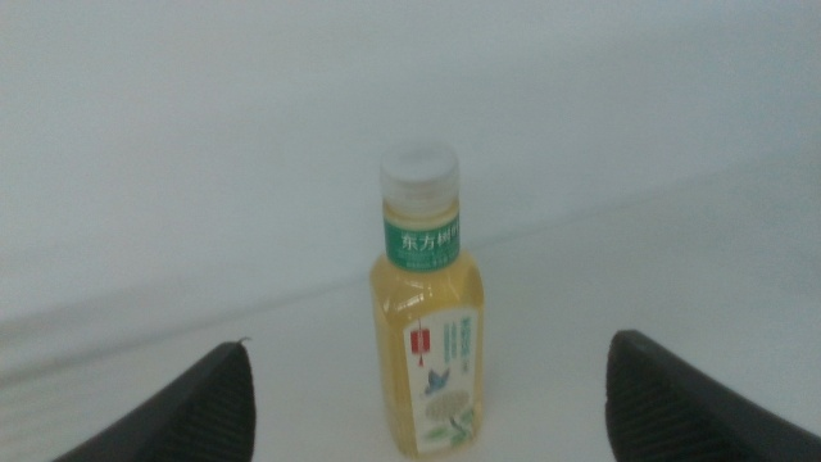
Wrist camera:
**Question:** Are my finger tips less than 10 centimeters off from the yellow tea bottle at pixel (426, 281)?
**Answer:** no

